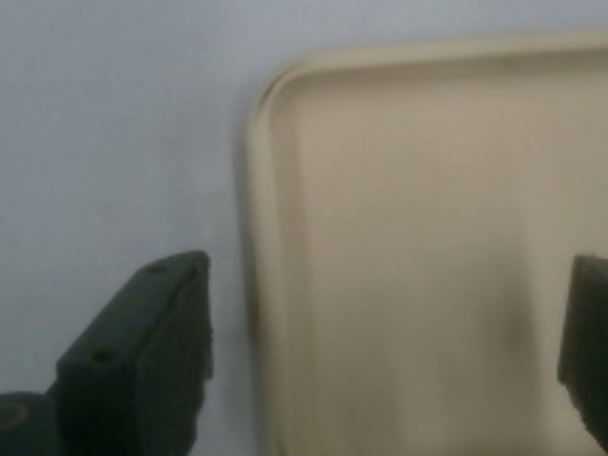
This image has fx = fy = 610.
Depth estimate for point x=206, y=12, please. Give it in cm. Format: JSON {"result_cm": 11.9}
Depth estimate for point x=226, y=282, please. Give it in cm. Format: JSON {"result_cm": 11.7}
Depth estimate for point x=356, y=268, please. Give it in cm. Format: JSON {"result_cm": 11.7}
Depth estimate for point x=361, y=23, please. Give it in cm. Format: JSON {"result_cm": 12.0}
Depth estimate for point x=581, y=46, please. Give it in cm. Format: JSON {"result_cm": 12.0}
